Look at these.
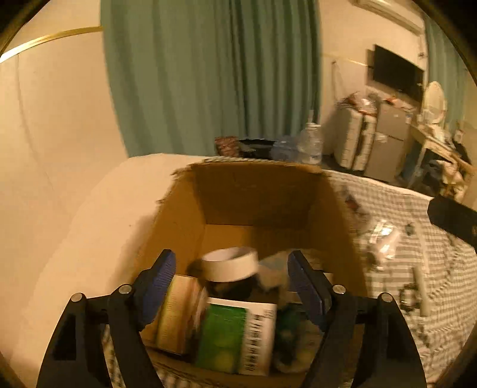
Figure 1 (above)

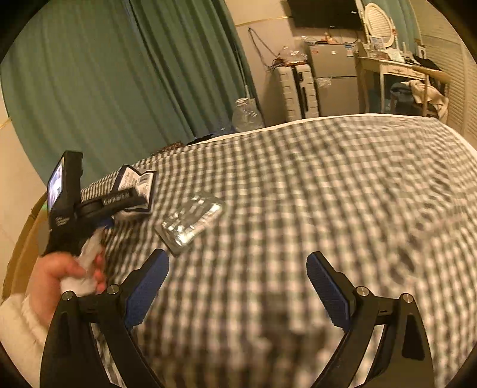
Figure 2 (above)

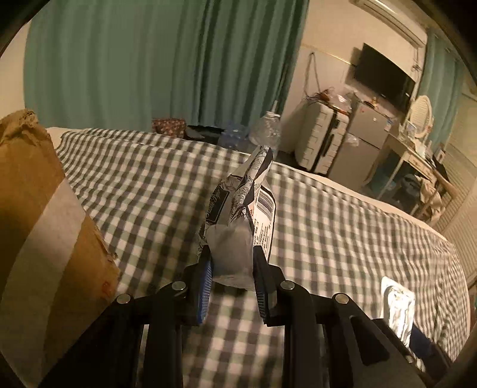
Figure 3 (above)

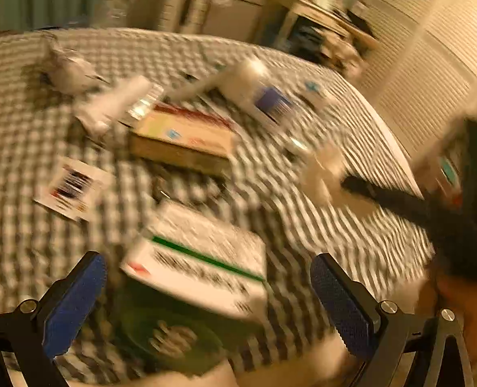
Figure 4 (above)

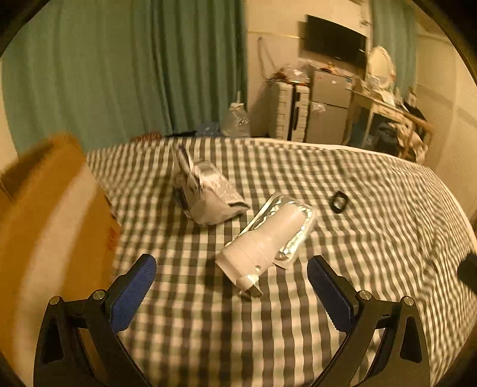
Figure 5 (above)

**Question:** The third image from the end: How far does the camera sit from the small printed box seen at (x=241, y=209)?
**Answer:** 0.109m

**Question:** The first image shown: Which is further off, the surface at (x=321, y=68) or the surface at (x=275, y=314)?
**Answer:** the surface at (x=321, y=68)

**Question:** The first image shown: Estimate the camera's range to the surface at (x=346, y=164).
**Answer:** 1.464m

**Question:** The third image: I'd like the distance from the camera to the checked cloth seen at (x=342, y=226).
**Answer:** 0.212m

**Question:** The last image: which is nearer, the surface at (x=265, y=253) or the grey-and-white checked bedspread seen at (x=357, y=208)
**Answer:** the surface at (x=265, y=253)

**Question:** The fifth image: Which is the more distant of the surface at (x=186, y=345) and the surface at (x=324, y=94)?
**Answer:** the surface at (x=324, y=94)

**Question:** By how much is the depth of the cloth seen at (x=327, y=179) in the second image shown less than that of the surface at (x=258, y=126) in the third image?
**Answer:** 1.028m

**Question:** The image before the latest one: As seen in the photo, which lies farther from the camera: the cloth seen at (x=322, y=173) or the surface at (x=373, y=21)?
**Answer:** the surface at (x=373, y=21)

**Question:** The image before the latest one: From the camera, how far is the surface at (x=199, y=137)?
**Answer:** 0.254m

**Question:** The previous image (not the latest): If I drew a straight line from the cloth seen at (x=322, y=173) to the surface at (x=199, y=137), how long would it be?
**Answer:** 0.130m

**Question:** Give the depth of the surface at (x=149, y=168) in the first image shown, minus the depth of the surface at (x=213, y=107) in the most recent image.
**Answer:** -1.192m

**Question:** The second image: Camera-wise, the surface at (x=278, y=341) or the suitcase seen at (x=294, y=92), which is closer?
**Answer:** the surface at (x=278, y=341)

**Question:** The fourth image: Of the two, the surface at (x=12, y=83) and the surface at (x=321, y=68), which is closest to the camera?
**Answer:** the surface at (x=12, y=83)

